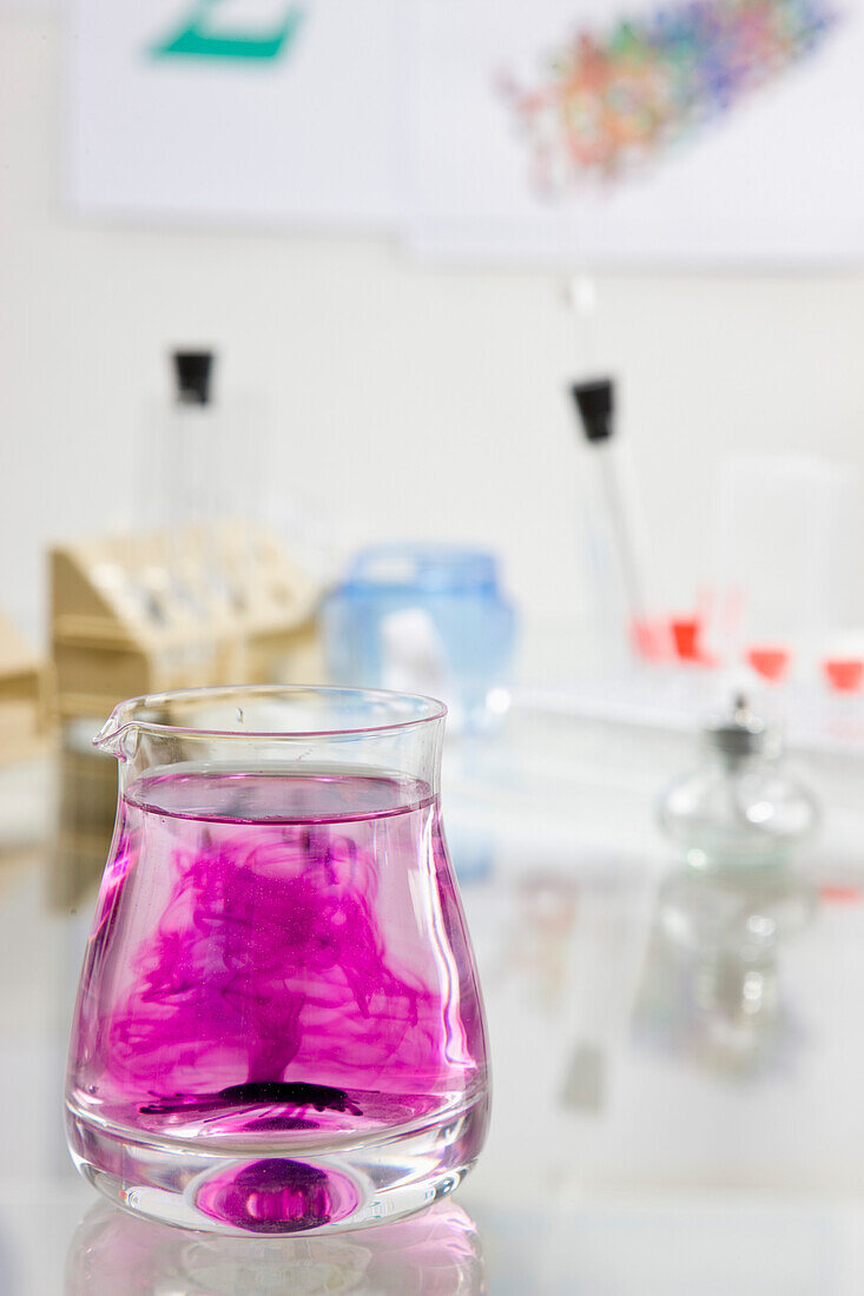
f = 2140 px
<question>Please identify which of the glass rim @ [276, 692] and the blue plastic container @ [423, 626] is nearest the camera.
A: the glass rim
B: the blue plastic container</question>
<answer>A</answer>
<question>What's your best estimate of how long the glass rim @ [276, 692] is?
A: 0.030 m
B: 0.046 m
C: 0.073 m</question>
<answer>C</answer>
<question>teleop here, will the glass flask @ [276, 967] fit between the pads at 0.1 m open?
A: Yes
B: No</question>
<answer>A</answer>
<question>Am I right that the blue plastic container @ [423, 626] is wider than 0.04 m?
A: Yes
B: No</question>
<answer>A</answer>
